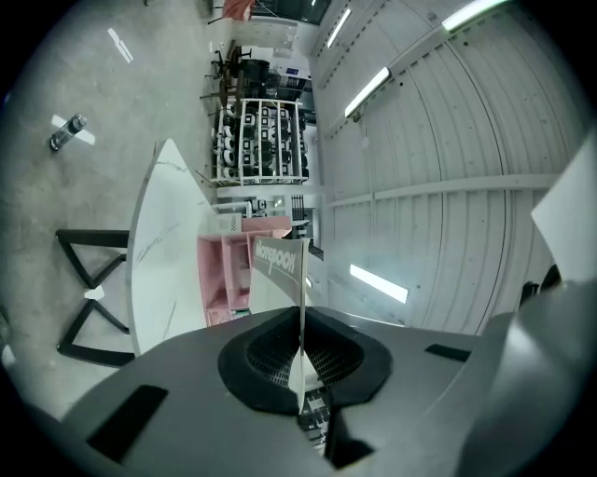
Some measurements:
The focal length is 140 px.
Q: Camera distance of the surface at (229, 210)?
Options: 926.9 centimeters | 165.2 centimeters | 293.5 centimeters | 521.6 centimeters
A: 293.5 centimeters
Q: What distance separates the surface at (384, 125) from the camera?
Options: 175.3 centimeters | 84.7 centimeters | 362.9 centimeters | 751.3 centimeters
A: 175.3 centimeters
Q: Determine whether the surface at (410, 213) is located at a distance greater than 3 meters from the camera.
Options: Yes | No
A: No
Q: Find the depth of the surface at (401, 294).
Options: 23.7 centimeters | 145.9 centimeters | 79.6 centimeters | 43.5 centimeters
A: 145.9 centimeters
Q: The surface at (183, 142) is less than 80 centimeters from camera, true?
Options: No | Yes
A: No
